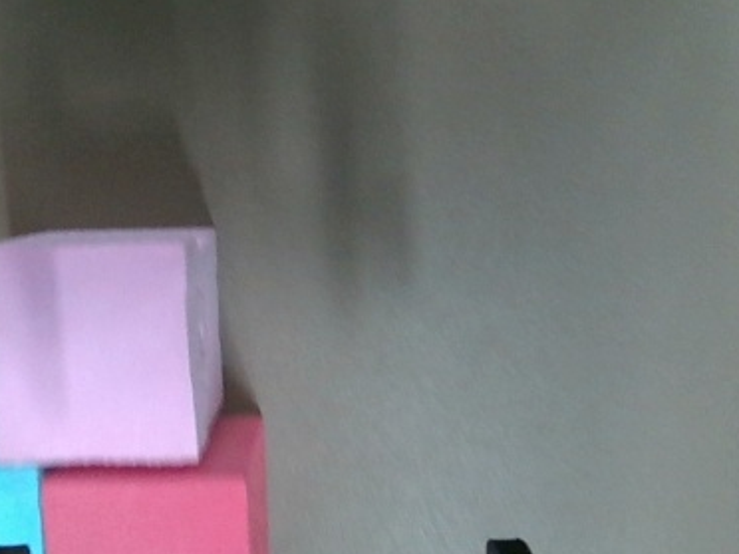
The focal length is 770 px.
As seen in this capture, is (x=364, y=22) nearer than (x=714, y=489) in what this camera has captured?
Yes

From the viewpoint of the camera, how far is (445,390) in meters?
0.278

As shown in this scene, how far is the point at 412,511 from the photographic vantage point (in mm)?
282

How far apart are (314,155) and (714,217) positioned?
14.2cm

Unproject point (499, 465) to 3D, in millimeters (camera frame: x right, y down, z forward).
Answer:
(47, 68, 283)

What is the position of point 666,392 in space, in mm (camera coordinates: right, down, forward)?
(106, 42, 285)

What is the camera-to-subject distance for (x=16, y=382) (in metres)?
0.208

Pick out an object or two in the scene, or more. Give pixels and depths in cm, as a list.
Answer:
- pale pink cube (98, 346): 20.8 cm
- red cube (155, 545): 21.4 cm

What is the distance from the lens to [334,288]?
0.887ft

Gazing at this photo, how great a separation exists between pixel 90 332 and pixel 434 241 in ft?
0.399

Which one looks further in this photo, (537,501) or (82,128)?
(537,501)

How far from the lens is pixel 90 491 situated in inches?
8.32

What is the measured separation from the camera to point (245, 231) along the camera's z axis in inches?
10.47

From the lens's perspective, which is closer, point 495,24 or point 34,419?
point 34,419

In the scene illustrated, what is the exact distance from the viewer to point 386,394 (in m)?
0.276

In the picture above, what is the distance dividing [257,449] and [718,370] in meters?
0.167

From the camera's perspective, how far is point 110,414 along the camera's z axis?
0.210 meters

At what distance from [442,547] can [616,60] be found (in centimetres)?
18.4
